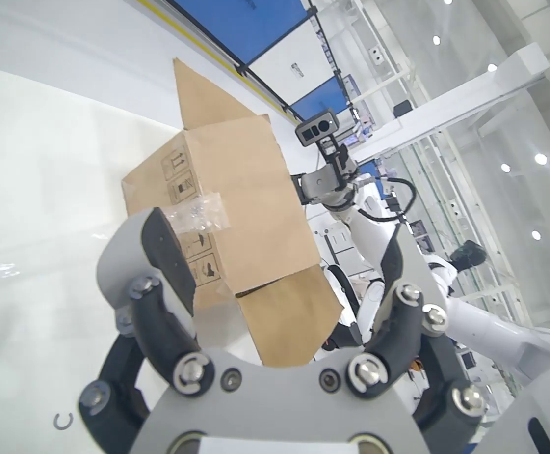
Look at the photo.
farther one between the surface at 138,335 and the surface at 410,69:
The surface at 410,69.
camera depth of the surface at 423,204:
6.36 m.
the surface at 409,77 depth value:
5.31 m.
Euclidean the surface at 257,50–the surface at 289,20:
0.47 m.
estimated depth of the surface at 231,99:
0.43 m.
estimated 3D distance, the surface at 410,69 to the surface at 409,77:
0.21 m.
